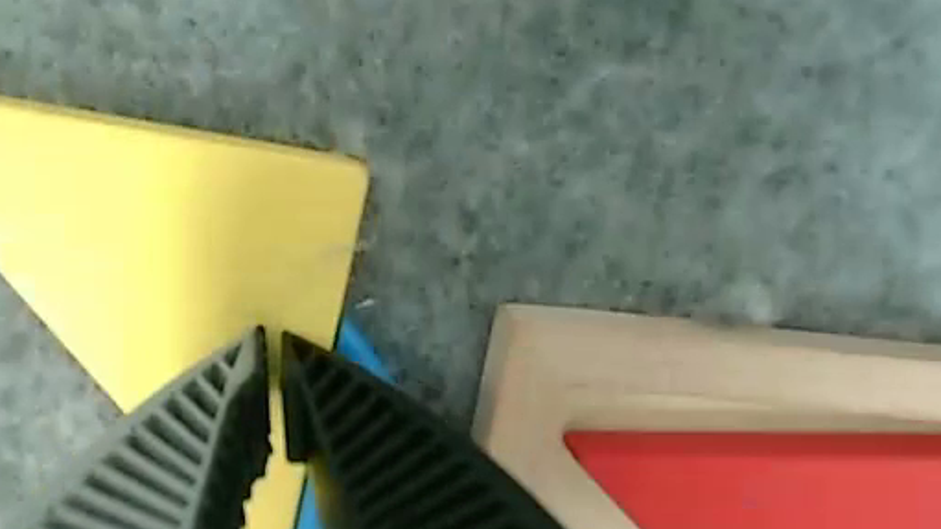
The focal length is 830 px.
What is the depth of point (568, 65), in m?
0.110
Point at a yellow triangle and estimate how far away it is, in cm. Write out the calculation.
Pixel: (151, 242)
Opposite edges: (66, 345), (106, 116)
Span in the image = √((106 − 66)² + (345 − 116)²) = 232 px
True span ≈ 3.3 cm
Distance = focal length × true span / span in the image = 830 × 3.3 / 232 = 11.8 cm
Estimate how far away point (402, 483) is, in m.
0.093
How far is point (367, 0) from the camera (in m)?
0.107
